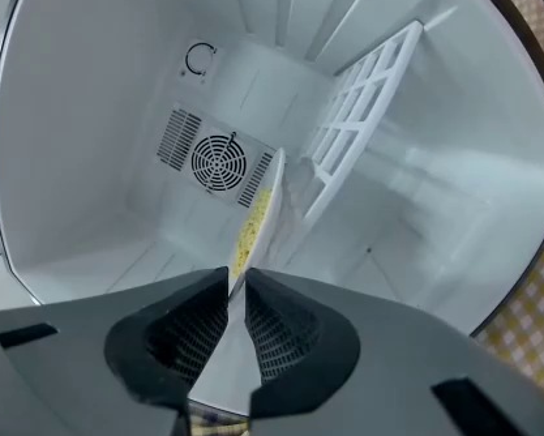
the round fan grille at pixel [214, 159] depth value	262 millimeters
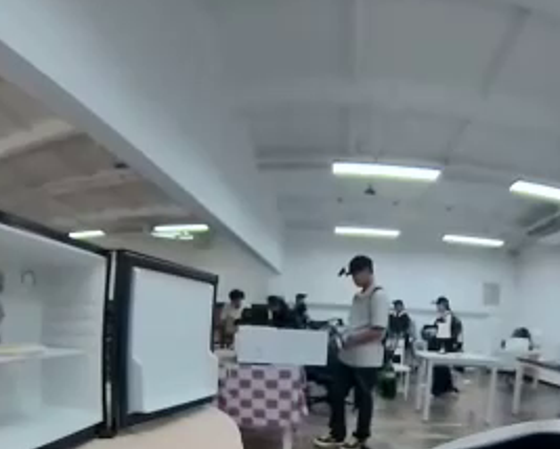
pixel [431, 437] depth value	2124 millimeters
